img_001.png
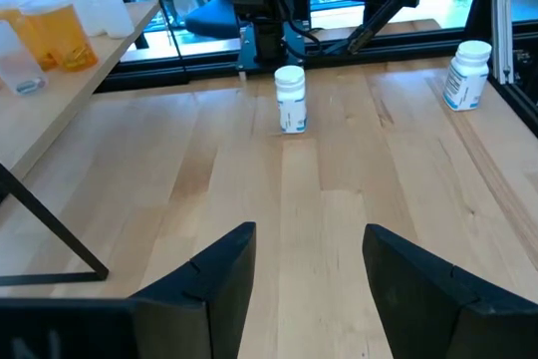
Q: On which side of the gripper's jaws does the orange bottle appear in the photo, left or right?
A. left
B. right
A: A.
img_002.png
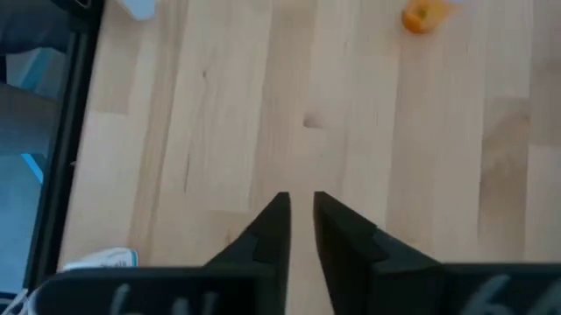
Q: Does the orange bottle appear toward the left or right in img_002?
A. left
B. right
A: B.
